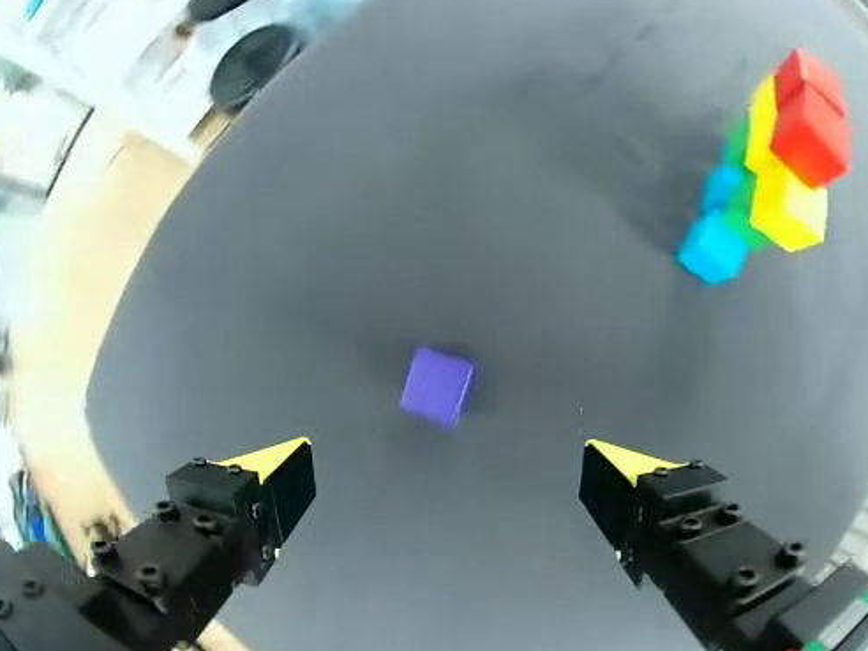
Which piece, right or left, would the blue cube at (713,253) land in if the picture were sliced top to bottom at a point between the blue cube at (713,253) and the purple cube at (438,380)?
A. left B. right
B
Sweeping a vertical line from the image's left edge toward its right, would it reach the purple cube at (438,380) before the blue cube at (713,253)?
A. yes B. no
A
